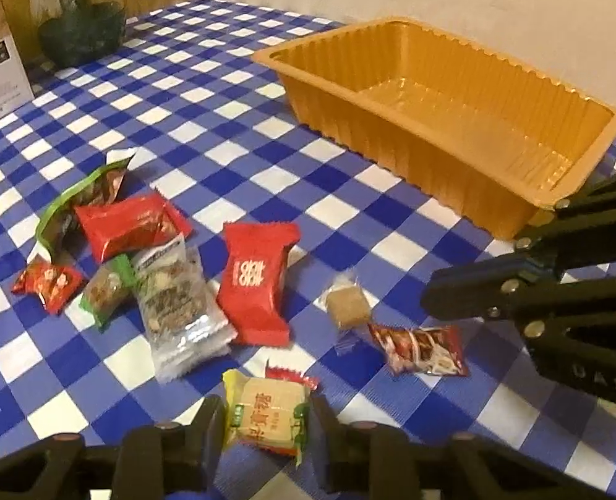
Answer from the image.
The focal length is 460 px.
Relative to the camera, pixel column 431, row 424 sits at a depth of 20.7 centimeters.
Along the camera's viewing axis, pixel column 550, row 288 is 13.9 centimeters out.
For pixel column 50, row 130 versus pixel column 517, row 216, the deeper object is pixel column 50, row 130.
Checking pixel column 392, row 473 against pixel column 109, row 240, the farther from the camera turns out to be pixel column 109, row 240.
